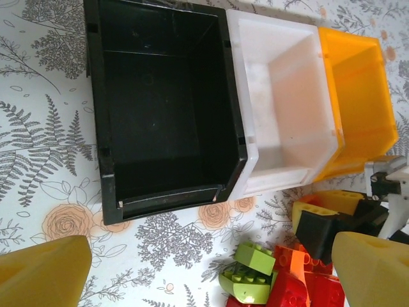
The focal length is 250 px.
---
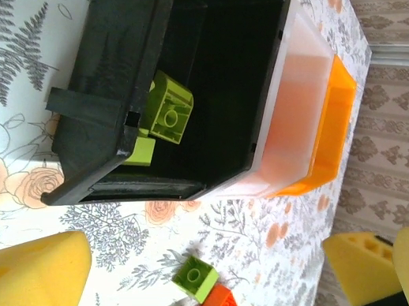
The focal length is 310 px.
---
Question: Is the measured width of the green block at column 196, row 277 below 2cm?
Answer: no

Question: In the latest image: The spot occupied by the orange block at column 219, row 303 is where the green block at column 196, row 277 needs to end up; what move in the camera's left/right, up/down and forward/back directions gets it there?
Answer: right by 2.1cm, down by 4.8cm and forward by 3.8cm

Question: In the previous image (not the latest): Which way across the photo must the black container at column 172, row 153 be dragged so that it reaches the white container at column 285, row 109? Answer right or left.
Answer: right

